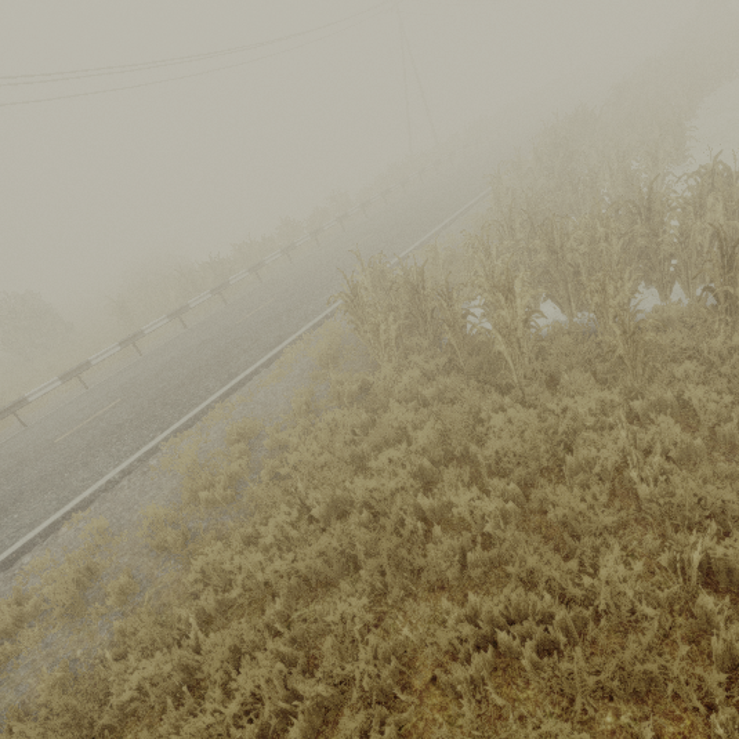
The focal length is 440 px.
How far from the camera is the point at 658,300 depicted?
25.4ft

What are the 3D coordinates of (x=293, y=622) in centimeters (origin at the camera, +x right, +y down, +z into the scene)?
(-82, 272, 487)

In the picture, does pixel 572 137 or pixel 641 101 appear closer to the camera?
pixel 572 137

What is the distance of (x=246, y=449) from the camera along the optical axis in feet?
24.9

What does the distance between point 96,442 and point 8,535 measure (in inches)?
96.9

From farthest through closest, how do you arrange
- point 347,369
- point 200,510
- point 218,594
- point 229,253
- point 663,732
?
point 229,253, point 347,369, point 200,510, point 218,594, point 663,732

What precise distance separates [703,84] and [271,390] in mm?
25738

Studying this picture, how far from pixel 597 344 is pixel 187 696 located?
22.7ft

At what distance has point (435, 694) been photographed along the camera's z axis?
3.78m

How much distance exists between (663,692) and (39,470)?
11530 millimetres

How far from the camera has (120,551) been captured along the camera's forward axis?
675 cm

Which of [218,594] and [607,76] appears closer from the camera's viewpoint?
[218,594]

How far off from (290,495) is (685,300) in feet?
23.2

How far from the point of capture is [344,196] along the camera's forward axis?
26.5m

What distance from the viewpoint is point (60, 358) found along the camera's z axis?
20517 millimetres

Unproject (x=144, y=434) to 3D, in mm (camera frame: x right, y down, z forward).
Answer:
(-4875, 1386, 9667)

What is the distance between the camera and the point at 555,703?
3.43 metres

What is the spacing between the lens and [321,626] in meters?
4.53

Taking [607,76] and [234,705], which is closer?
[234,705]

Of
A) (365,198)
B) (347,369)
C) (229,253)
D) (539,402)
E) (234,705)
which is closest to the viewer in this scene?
(234,705)

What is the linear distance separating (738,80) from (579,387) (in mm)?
27763

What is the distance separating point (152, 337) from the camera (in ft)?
59.8

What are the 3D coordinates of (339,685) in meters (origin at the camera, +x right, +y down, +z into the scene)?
(-0.26, 2.72, 3.91)
